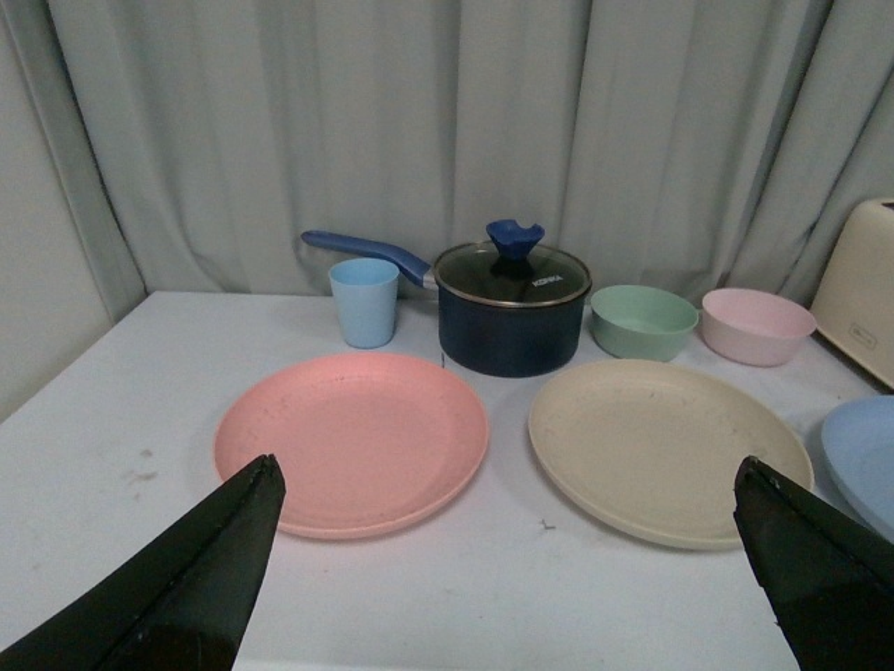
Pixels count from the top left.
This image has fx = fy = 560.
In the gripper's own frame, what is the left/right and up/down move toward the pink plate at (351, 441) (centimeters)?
left 9, then down 25

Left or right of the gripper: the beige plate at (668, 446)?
right

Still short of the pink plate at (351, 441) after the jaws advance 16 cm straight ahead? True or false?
true

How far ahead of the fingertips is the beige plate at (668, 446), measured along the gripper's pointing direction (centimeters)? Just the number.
30

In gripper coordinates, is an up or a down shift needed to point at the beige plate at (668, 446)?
down

